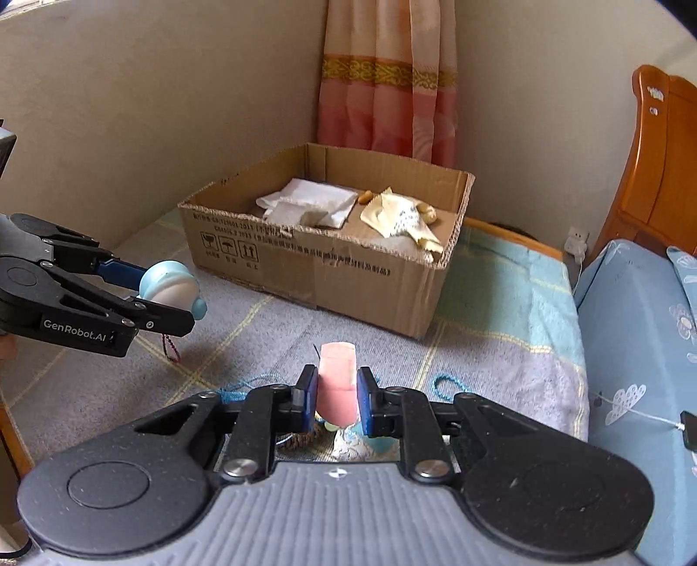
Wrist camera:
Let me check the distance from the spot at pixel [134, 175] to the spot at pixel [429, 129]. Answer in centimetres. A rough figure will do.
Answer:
The estimated distance from the spot at pixel [429, 129] to the spot at pixel [134, 175] is 67 cm.
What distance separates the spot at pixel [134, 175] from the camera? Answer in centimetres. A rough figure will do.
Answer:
The camera is separated from the spot at pixel [134, 175] by 37 cm.
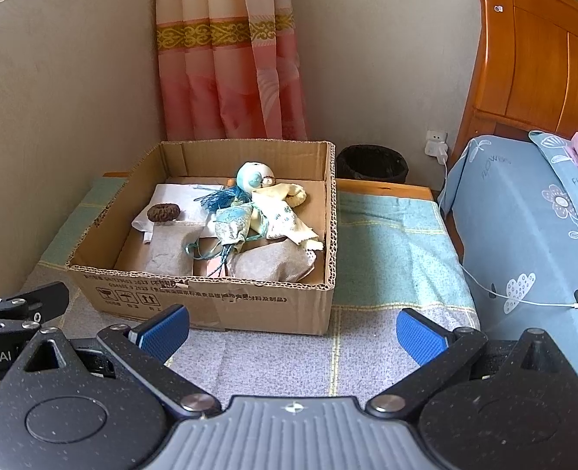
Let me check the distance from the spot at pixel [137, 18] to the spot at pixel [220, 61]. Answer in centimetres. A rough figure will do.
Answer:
The estimated distance from the spot at pixel [220, 61] to the spot at pixel [137, 18] is 23 cm.
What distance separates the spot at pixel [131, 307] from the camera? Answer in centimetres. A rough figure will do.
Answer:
The camera is separated from the spot at pixel [131, 307] by 29 cm.
